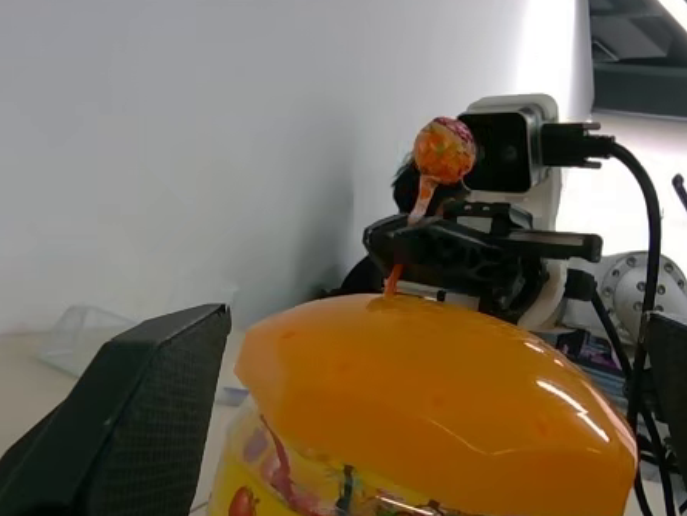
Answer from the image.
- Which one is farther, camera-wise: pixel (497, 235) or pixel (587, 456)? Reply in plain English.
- Between pixel (497, 235) and pixel (587, 456), the more distant from the lens is pixel (497, 235).
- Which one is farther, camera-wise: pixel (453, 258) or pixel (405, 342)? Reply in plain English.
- Between pixel (453, 258) and pixel (405, 342), the more distant from the lens is pixel (453, 258).
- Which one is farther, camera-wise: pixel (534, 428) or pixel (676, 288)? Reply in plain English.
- Between pixel (534, 428) and pixel (676, 288), the more distant from the lens is pixel (676, 288).
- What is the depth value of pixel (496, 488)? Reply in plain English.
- As far as I can tell, pixel (496, 488) is 13.9 cm from the camera.
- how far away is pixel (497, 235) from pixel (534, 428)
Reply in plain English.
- The distance of pixel (534, 428) from pixel (497, 235) is about 11.3 cm.
